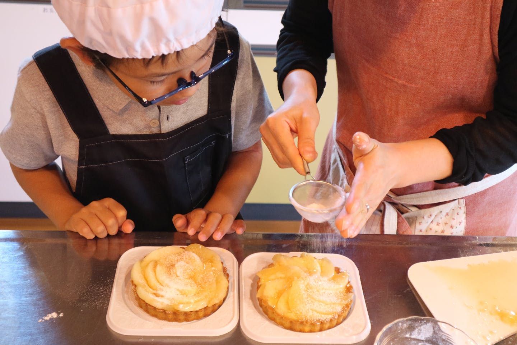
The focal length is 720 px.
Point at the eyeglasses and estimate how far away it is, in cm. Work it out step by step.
Pixel: (180, 81)
Edges: (130, 93), (233, 56)
Size in pixels = √((233 − 130)² + (93 − 56)²) = 109 px
True size ≈ 13.1 cm
Distance = focal length × true size / size in pixels = 720 × 13.1 / 109 = 86.5 cm
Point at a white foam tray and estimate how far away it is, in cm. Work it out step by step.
Pixel: (153, 326)
Edges: (110, 301), (237, 307)
Size in pixels = √((237 − 110)² + (307 − 301)²) = 127 px
True size ≈ 14.1 cm
Distance = focal length × true size / size in pixels = 720 × 14.1 / 127 = 79.9 cm
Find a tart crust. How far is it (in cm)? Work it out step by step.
Pixel: (180, 313)
Edges: (144, 310), (223, 302)
Size in pixels = √((223 − 144)² + (310 − 302)²) = 79 px
True size ≈ 8.8 cm
Distance = focal length × true size / size in pixels = 720 × 8.8 / 79 = 80.2 cm
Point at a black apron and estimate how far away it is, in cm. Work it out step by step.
Pixel: (147, 156)
Edges: (69, 123), (224, 167)
Size in pixels = √((224 − 69)² + (167 − 123)²) = 161 px
True size ≈ 22.2 cm
Distance = focal length × true size / size in pixels = 720 × 22.2 / 161 = 99.3 cm
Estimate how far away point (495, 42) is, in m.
0.849
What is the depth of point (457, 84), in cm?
89.6
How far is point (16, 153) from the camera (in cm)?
95.1
